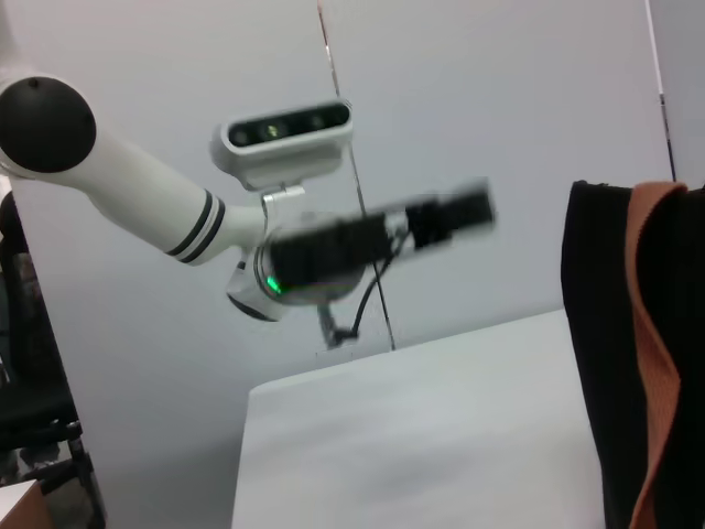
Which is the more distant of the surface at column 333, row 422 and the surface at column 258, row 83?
surface at column 258, row 83

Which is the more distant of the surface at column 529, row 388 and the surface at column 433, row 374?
surface at column 433, row 374

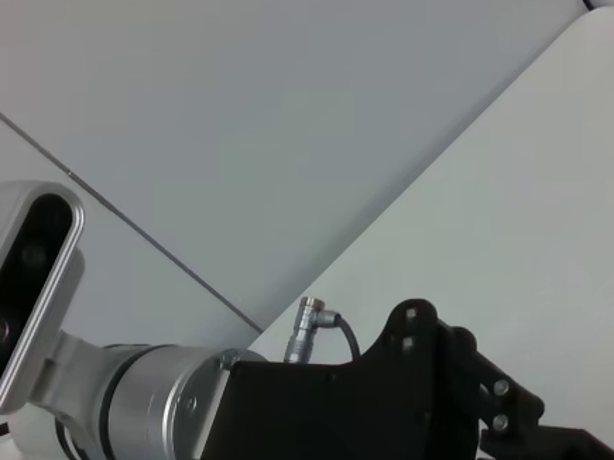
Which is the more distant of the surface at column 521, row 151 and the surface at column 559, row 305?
surface at column 521, row 151

